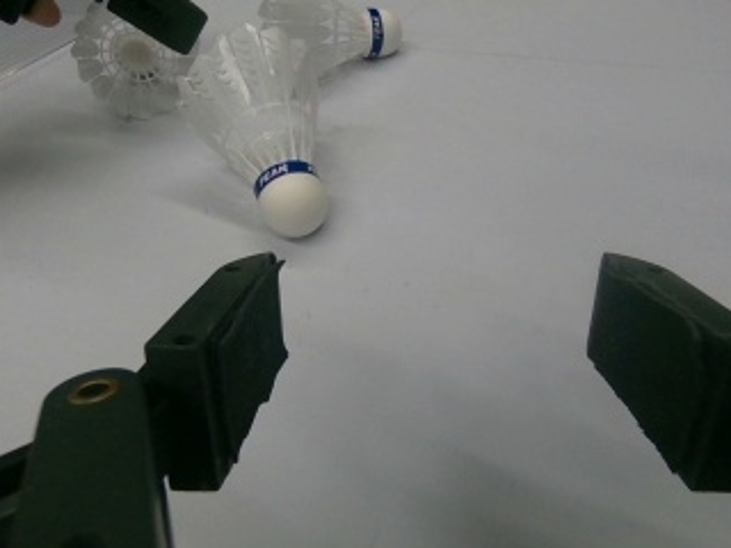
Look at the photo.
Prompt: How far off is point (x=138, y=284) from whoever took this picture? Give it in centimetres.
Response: 19.2 centimetres.

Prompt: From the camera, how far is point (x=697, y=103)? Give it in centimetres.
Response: 21.9 centimetres.

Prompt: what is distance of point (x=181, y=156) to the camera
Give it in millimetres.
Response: 251 millimetres.

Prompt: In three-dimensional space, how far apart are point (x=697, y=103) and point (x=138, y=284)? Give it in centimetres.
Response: 25.5 centimetres.

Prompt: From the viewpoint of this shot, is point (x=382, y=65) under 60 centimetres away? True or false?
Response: True.

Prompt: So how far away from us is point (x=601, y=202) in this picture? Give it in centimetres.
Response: 18.4 centimetres.

